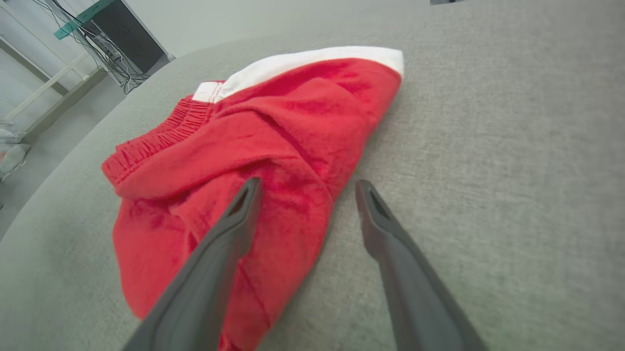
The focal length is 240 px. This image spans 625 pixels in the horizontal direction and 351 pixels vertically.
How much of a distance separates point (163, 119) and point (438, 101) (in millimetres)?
284

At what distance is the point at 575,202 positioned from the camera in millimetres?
86

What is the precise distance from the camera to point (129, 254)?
0.395ft

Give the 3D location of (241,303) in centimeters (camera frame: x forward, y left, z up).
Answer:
(9.1, 2.6, -5.0)

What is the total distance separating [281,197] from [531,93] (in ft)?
0.460

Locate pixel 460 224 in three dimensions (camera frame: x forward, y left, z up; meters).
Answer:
(0.097, -0.062, -0.021)

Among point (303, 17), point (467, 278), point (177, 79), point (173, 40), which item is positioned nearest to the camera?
point (467, 278)

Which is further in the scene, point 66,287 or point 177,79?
point 177,79

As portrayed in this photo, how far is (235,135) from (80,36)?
2.167 meters

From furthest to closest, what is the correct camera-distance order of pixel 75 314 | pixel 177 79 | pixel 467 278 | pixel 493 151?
pixel 177 79, pixel 75 314, pixel 493 151, pixel 467 278

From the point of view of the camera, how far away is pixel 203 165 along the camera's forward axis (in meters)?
0.109

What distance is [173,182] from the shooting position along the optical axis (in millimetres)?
111

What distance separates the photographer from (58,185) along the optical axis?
293 millimetres

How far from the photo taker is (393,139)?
0.135 m

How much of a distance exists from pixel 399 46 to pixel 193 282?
21.6 cm

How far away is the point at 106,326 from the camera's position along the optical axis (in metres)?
0.141

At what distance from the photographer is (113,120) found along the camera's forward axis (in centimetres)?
36.2

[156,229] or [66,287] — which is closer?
[156,229]

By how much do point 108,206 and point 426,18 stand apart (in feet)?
1.112

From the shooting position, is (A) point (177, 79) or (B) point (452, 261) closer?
(B) point (452, 261)

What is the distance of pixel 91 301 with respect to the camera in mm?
158

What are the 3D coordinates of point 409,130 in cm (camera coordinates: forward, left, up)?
(13.4, -5.6, 2.4)

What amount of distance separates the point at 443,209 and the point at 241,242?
0.084m
